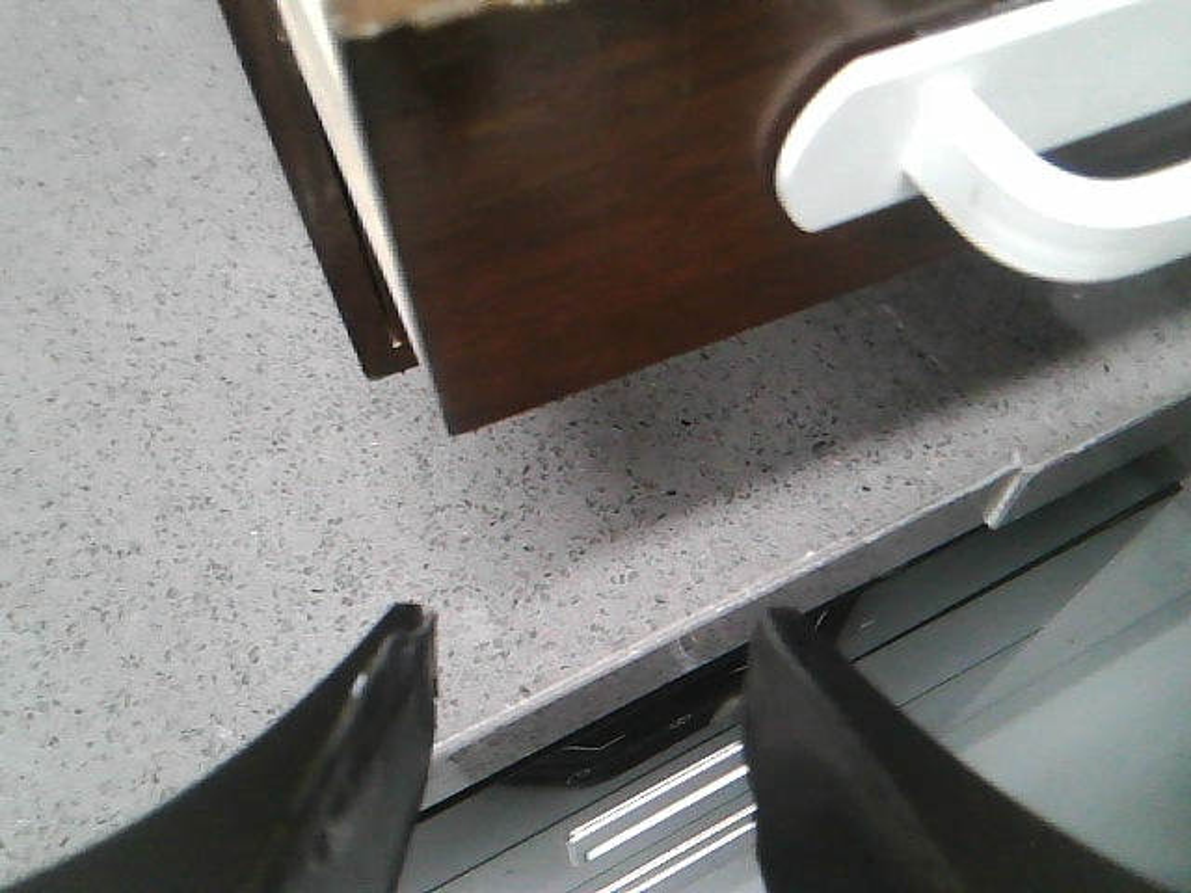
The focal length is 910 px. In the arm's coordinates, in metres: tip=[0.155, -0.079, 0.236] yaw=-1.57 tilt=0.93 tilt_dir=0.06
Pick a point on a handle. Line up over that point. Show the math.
Handle: at (968, 140)
Spot straight below the gripper: (611, 833)
Error right in the image: about 0.052 m
Error up in the image: about 0.067 m
Image right, in the arm's axes = (cos(yaw), sin(yaw)) = (cos(-1.57), sin(-1.57)) = (0.001, -1.000)
Image up, in the arm's axes = (-sin(yaw), cos(yaw)) = (1.000, 0.001)
Move = error right * image right + error up * image up = 0.052 * (0.001, -1.000) + 0.067 * (1.000, 0.001) = (0.067, -0.052) m
Goal = tip + move = (0.155, -0.079) + (0.067, -0.052) = (0.222, -0.131) m
Length of the move = sqrt(0.067^2 + (-0.052)^2) = 0.085 m
Lined up before moving (within 0.02 m)? 0.085 >= 0.02, so no
